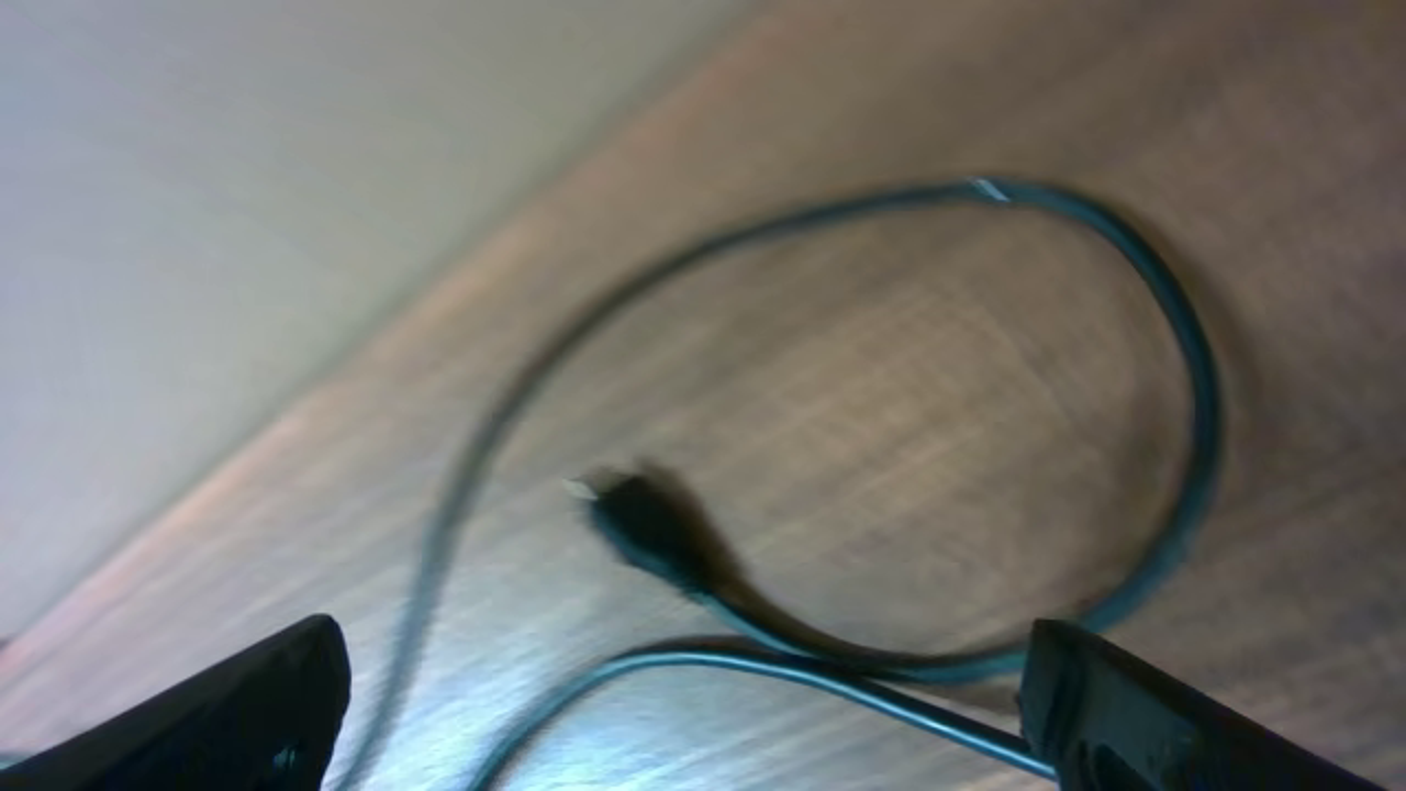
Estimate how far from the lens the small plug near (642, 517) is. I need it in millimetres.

Maybe 215 millimetres.

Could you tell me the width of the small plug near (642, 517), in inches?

I'd estimate 0.9 inches.

